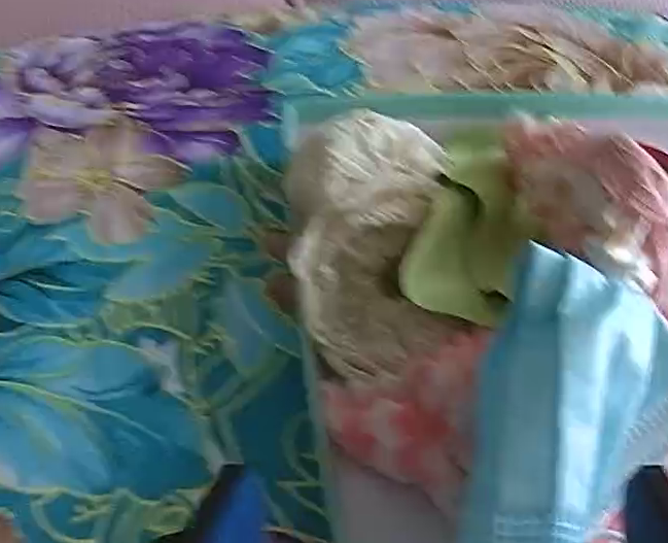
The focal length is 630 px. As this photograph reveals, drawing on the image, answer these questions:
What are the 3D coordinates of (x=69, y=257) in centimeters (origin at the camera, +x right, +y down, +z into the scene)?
(-11.6, -0.8, 26.0)

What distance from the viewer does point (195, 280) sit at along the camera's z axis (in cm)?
25.3

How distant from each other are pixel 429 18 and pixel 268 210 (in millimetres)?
207

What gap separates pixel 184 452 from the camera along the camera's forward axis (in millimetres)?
208

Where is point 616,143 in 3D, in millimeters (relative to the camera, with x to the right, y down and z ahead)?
(85, -40, 177)

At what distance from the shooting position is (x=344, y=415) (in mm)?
199

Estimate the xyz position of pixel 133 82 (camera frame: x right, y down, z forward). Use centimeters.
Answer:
(-11.7, -10.7, 34.0)

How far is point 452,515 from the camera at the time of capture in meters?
0.184

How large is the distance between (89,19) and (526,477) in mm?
426

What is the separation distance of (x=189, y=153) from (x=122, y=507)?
0.172 meters

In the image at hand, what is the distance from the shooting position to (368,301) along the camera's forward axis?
0.220 m

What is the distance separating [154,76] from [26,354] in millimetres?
185

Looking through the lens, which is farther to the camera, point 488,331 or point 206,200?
point 206,200

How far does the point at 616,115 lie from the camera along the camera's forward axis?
0.298 metres

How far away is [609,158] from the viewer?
0.176m

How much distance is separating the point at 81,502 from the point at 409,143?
0.182 metres

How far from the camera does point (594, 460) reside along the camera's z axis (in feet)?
0.419

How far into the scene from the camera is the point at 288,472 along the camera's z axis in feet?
0.670

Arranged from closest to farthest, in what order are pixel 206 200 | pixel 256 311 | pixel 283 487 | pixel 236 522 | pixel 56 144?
1. pixel 236 522
2. pixel 283 487
3. pixel 256 311
4. pixel 206 200
5. pixel 56 144

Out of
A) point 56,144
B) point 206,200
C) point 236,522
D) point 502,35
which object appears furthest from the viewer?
point 502,35

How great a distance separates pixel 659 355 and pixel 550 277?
4.1 centimetres

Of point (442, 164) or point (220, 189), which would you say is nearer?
point (442, 164)

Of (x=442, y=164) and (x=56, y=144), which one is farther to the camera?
(x=56, y=144)
